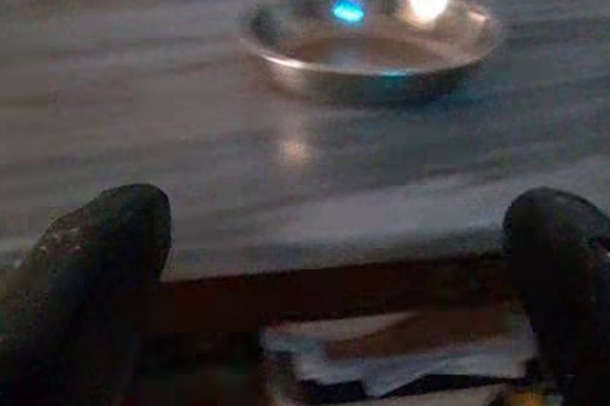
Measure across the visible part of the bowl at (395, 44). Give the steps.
Actual size ≈ 12.8 cm
Edges: (246, 44), (496, 44)
Size in the image = 496 - 246 = 250 px
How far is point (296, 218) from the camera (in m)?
0.196
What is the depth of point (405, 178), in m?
0.215
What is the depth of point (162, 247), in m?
0.100
